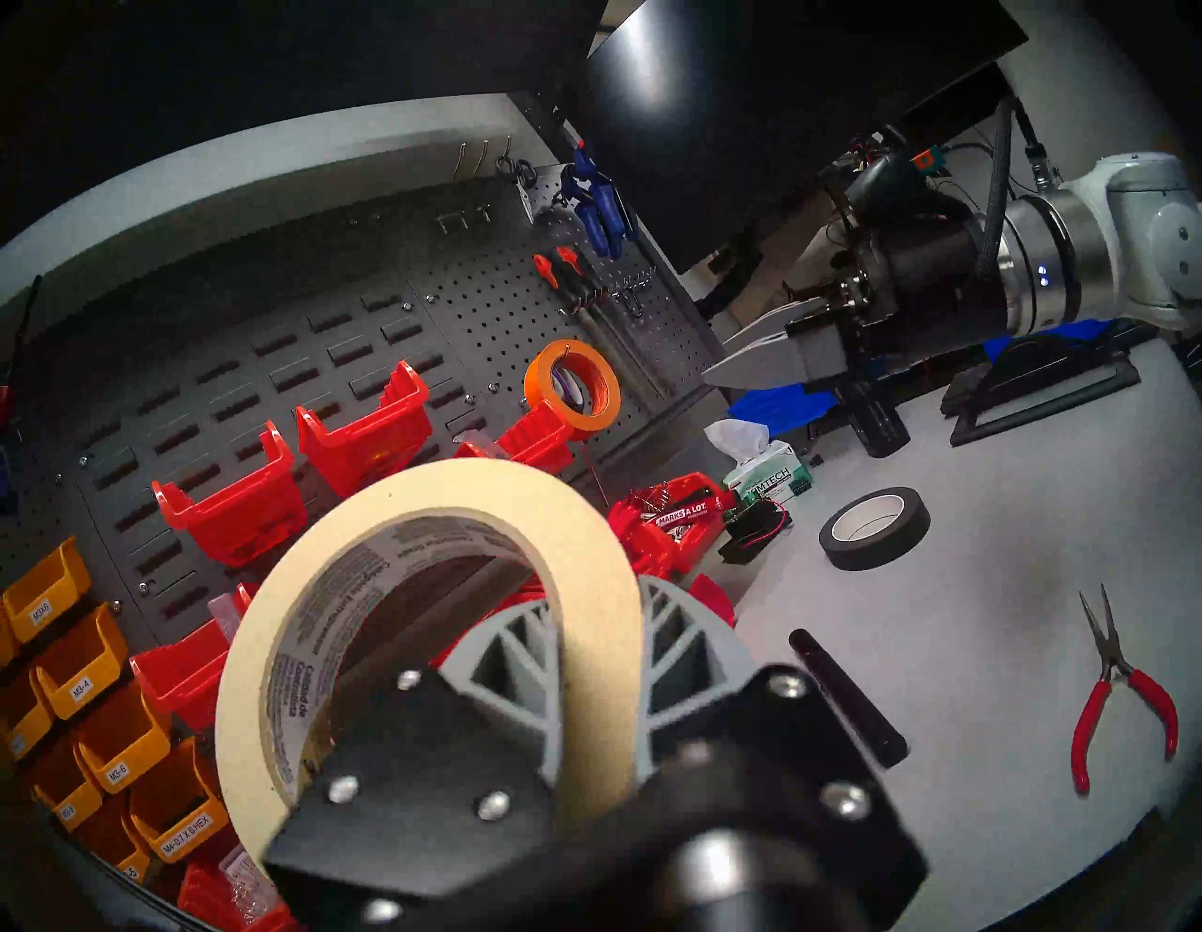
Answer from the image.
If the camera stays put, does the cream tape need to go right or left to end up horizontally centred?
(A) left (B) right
B
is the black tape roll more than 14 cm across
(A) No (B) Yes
A
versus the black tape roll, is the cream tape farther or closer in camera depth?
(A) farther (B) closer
B
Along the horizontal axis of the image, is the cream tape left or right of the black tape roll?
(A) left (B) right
A
